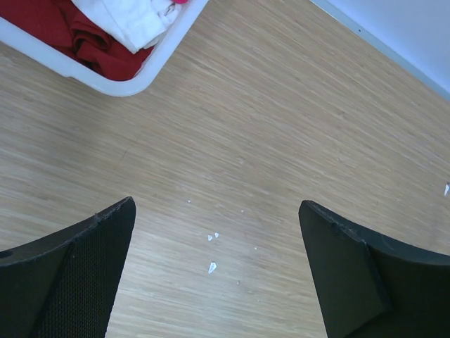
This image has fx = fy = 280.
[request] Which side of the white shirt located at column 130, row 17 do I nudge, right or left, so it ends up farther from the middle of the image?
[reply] Right.
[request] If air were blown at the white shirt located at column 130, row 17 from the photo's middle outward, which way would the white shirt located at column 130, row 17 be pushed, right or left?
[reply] Left.
